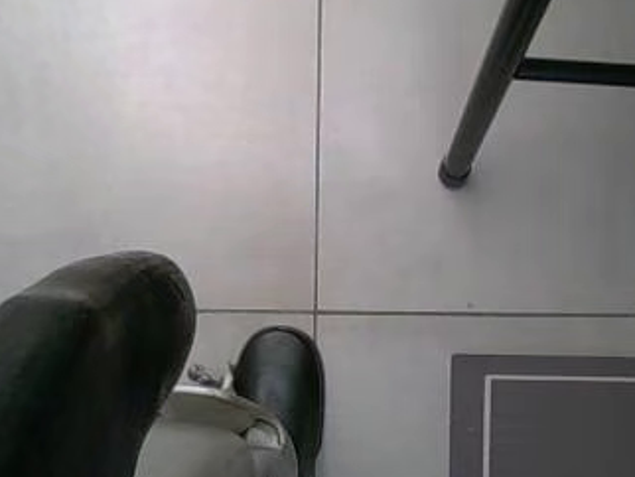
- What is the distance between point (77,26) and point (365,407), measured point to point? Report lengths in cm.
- 37.3 cm.
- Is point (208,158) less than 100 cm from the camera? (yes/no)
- Yes.
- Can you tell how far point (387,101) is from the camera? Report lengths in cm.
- 62.3 cm.
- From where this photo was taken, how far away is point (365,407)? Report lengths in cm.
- 62.5 cm.
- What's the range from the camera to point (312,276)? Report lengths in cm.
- 62.8 cm.
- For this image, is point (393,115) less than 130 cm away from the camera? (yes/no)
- Yes.
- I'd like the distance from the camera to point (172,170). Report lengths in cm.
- 63.2 cm.
